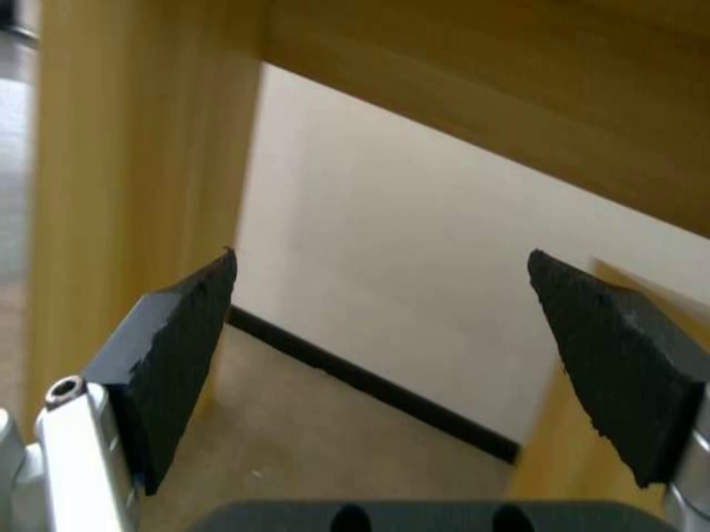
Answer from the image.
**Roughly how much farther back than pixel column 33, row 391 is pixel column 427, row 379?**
Looks like 63 centimetres.

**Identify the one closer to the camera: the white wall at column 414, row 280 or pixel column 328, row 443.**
That would be pixel column 328, row 443.

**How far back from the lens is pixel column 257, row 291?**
Depth: 111 centimetres.

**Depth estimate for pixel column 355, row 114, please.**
95 centimetres, roughly.

